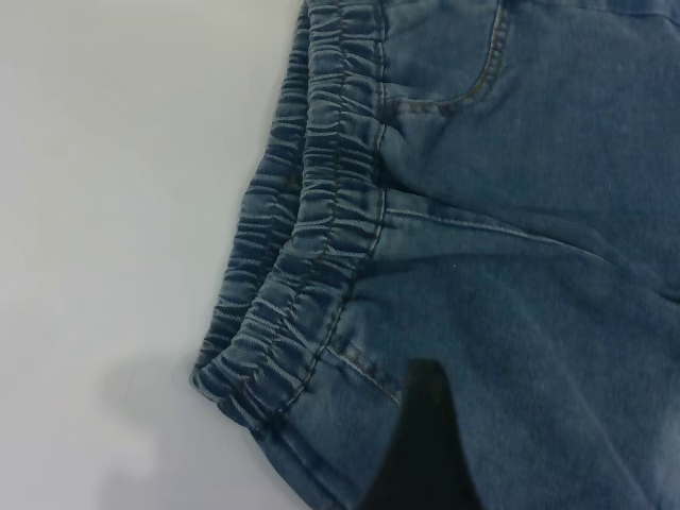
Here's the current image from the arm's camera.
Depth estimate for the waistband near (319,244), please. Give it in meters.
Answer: The waistband near (319,244) sits about 0.325 meters away.
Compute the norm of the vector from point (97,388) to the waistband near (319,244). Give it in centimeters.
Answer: 12.7 centimeters
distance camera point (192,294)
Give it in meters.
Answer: About 0.333 meters from the camera.
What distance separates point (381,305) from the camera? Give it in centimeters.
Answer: Looks like 33.2 centimeters.
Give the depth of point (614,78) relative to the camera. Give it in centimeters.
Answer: It's 40.3 centimeters away.
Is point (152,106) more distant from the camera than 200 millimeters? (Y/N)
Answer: Y
